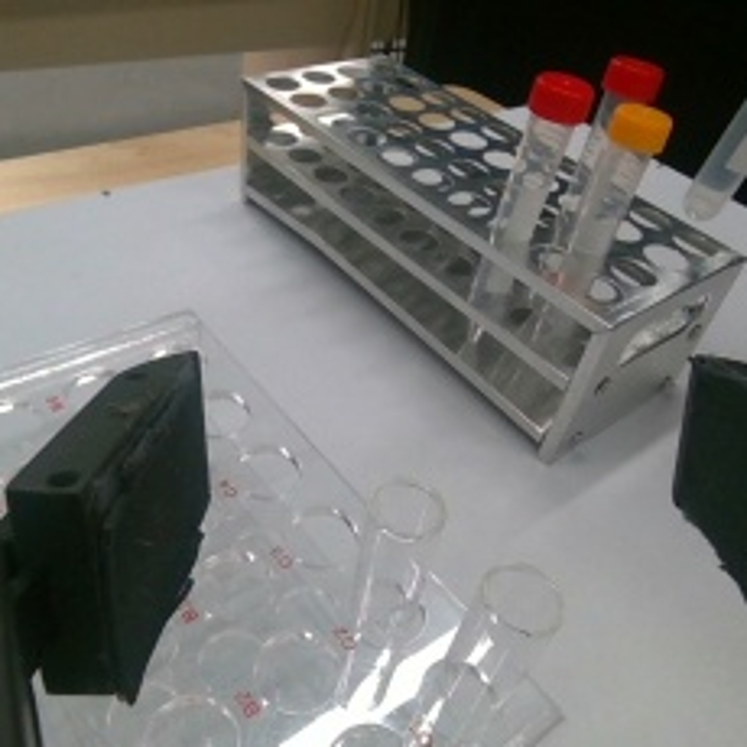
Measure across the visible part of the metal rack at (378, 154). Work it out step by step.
Physical size ≈ 25.1 cm
Edges: (249, 137), (674, 375)
Size in pixels = √((674 - 249)² + (375 - 137)²) = 487 px
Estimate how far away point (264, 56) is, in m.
1.991
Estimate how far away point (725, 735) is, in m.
0.218
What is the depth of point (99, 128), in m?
2.002
